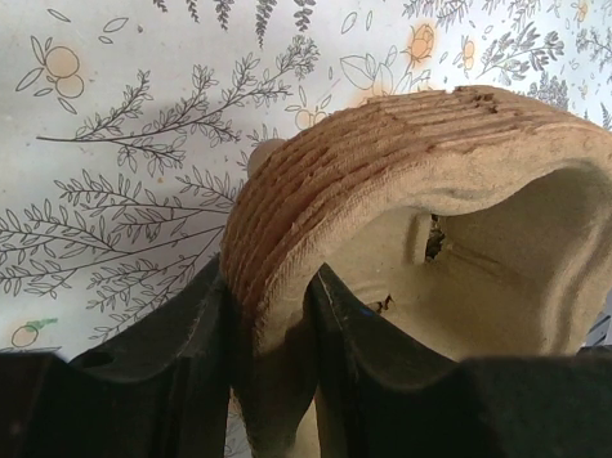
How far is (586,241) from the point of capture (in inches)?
5.27

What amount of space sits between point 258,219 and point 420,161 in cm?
3.6

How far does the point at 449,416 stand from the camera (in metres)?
0.040

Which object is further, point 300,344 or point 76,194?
point 76,194

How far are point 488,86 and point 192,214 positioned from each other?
0.402 feet

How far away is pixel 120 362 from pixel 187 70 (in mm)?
136

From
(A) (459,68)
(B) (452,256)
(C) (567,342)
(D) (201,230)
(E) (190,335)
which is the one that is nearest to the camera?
(E) (190,335)

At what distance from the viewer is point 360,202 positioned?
0.305 ft

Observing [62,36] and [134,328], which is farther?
[62,36]

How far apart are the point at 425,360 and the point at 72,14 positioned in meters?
0.146

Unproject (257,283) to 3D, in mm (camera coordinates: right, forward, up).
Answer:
(-10, 102, -11)

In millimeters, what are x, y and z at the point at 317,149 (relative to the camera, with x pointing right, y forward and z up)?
(2, 106, 17)

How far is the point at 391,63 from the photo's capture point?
0.253 metres

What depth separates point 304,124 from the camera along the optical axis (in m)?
0.227

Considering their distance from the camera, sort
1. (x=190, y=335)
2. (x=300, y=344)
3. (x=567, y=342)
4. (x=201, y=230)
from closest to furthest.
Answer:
(x=190, y=335) < (x=300, y=344) < (x=567, y=342) < (x=201, y=230)

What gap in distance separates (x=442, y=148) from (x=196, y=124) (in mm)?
119

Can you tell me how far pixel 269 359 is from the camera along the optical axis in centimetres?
11.0

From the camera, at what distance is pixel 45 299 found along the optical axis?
6.75 inches

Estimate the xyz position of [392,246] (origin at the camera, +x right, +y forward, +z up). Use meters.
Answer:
(0.028, 0.169, -0.006)

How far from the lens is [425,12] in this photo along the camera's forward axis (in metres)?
0.259

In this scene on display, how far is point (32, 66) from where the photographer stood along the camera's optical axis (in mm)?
148

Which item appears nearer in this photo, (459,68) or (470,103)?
(470,103)

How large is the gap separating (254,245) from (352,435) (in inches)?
1.93
